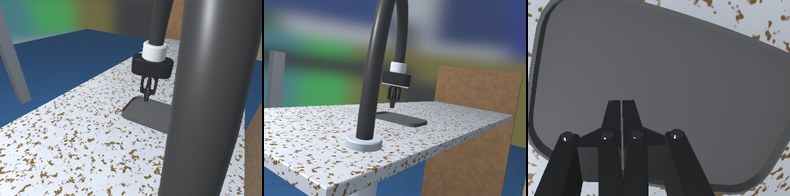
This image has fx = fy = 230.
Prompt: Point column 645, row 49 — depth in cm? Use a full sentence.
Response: The scene depth at point column 645, row 49 is 14.9 centimeters.

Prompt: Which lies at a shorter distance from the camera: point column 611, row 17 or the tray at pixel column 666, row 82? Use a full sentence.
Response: Of point column 611, row 17 and the tray at pixel column 666, row 82, the shallower in depth is point column 611, row 17.

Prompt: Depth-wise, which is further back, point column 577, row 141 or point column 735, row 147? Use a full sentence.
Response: Of point column 577, row 141 and point column 735, row 147, the camera is farther from point column 735, row 147.

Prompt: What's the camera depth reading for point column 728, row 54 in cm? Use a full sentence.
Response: Point column 728, row 54 has a depth from the camera of 15.7 centimeters.

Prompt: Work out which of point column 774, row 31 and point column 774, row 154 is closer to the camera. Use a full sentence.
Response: Of point column 774, row 31 and point column 774, row 154, the one in front from the camera's view is point column 774, row 31.

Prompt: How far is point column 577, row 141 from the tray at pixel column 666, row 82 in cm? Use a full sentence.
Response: Going straight from point column 577, row 141 to the tray at pixel column 666, row 82 covers 9.0 centimeters.

